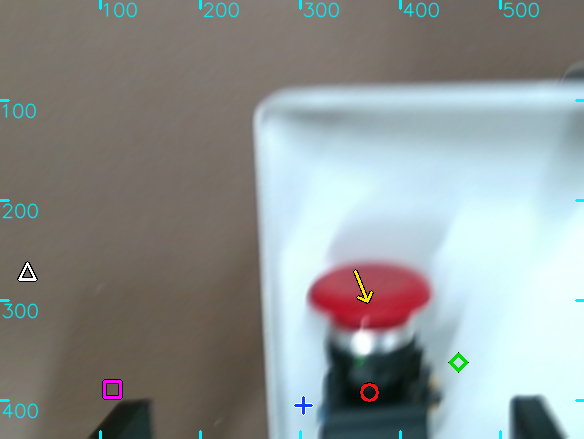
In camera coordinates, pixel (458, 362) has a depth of 21.1 centimeters.
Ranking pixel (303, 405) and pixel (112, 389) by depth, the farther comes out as pixel (112, 389).
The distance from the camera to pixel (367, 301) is 17.9 centimeters.
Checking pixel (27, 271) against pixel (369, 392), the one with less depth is pixel (369, 392).
